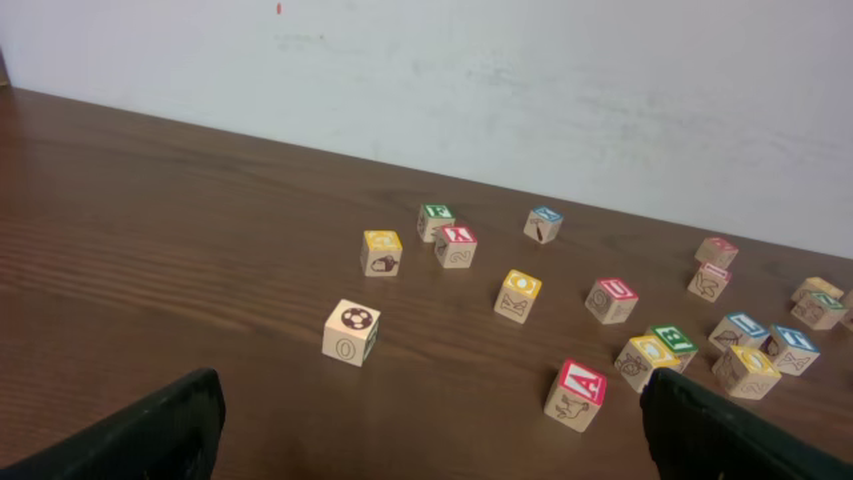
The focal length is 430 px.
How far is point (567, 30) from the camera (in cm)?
51.7
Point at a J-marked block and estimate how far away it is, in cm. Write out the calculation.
Location: (520, 288)
Endpoints: (508, 318), (526, 275)
Size in pixels = √((526 − 508)² + (318 − 275)²) = 47 px
Real size ≈ 4.1 cm
Depth = focal length × real size ÷ size in pixels = 430 × 4.1 ÷ 47 = 37.5 cm
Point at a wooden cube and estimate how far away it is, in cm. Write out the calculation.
Location: (576, 398)
Endpoints: (562, 423), (589, 368)
Size in pixels = √((589 − 562)² + (423 − 368)²) = 61 px
Real size ≈ 4.2 cm
Depth = focal length × real size ÷ size in pixels = 430 × 4.2 ÷ 61 = 29.6 cm
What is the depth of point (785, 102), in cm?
55.2
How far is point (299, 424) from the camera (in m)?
0.259
